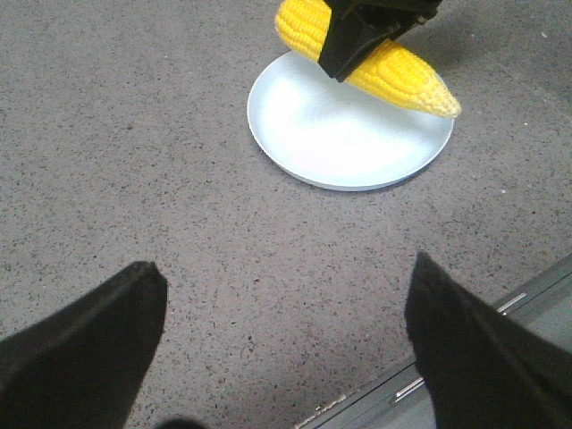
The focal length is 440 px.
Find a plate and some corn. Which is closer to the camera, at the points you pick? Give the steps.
Plate: at (340, 138), depth: about 38.9 cm
Corn: at (394, 75), depth: about 34.6 cm
Depths: 34.6 < 38.9
Closer: corn
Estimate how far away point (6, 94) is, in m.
0.451
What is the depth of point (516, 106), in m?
0.403
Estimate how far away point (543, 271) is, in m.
0.316
